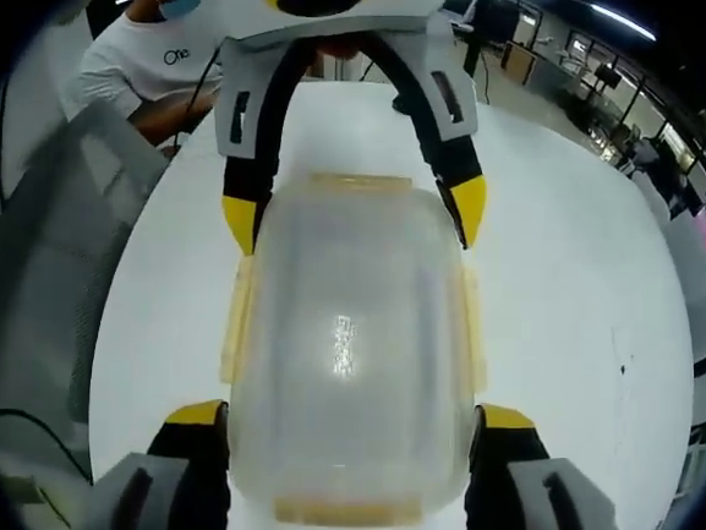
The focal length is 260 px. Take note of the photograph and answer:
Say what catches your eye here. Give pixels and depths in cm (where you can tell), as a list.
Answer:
- worktop (565, 287): 20.5 cm
- white shirt (137, 66)
- grey mesh chair (39, 287)
- container (348, 335)

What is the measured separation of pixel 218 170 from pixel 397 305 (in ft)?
0.845

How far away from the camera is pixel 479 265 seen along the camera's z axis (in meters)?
0.211

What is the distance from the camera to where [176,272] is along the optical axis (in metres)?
0.195

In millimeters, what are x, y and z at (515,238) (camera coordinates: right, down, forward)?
(169, -30, 229)

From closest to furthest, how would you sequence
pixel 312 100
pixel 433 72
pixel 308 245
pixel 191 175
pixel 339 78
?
1. pixel 433 72
2. pixel 308 245
3. pixel 191 175
4. pixel 312 100
5. pixel 339 78

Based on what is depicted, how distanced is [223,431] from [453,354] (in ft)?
0.360

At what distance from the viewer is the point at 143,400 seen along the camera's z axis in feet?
0.452

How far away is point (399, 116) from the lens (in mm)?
324

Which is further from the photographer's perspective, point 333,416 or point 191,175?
point 191,175

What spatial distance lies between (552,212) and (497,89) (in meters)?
3.186

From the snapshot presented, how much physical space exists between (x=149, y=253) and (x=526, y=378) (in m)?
0.370

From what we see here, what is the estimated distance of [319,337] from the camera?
0.123 m

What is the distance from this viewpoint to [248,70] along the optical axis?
89 mm

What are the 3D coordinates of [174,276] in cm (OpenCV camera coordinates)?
(-16.2, 0.8, 19.4)

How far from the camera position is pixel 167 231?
0.710 feet

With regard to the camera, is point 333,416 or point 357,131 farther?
point 357,131

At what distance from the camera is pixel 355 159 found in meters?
0.266
